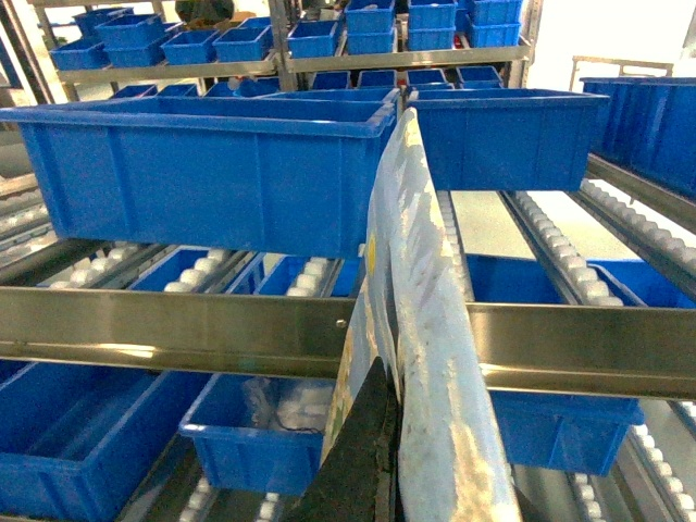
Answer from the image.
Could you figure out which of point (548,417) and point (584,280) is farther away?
point (548,417)

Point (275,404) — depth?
approx. 1.078 metres

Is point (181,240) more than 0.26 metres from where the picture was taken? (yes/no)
yes

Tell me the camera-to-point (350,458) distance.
approx. 0.067 metres

